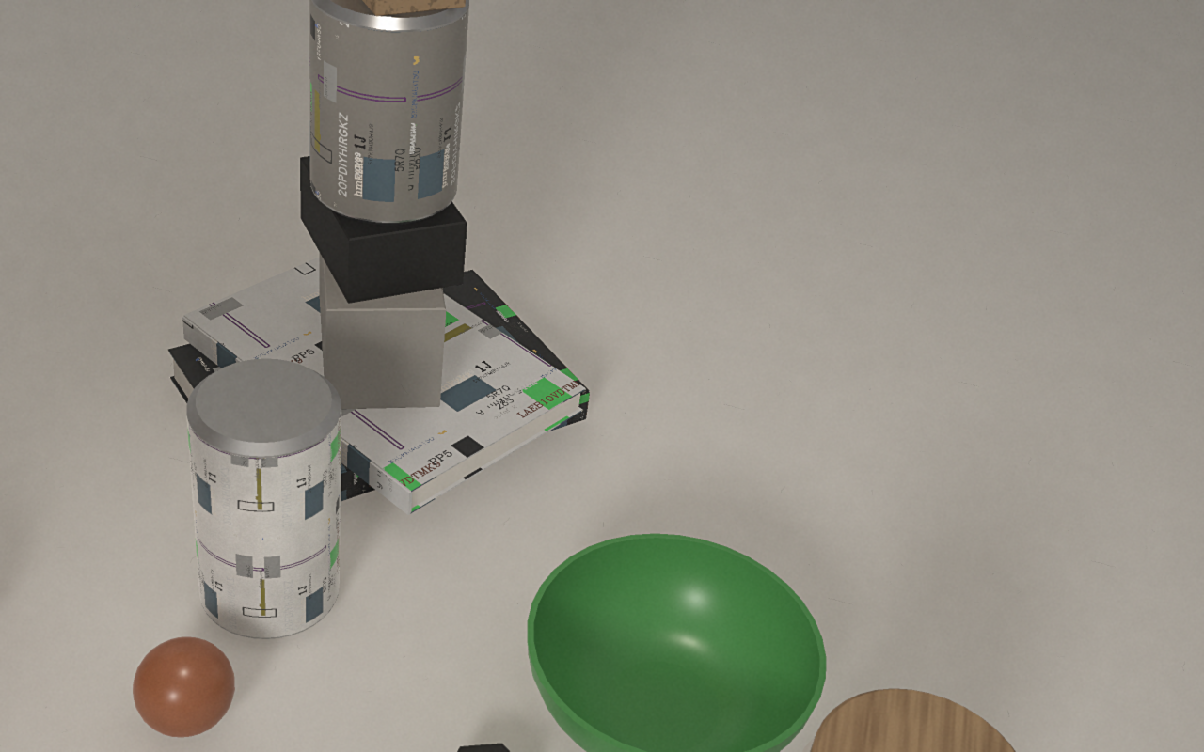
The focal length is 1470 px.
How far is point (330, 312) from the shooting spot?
0.73m

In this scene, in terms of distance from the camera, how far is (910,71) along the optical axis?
1.27 m

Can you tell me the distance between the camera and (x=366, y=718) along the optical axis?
662 mm

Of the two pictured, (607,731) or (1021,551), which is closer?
(607,731)

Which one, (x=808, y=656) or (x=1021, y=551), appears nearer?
(x=808, y=656)

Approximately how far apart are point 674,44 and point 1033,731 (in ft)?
2.40

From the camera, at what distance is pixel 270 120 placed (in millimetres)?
1074

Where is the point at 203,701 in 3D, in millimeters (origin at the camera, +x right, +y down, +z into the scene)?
(-168, 138, 621)

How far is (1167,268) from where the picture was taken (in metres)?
1.06

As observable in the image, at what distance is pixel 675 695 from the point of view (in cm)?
68.9

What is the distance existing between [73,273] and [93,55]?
0.29 metres

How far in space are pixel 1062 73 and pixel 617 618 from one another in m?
0.82

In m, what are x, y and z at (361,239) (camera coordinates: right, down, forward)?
(-0.117, -0.067, 0.714)

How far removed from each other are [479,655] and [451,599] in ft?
0.13

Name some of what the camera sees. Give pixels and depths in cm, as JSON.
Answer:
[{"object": "bowl", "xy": [673, 649], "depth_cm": 71.0}]

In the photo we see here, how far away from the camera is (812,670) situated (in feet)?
2.17

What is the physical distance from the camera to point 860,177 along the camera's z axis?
1.11 m

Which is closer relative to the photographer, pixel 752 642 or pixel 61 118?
pixel 752 642
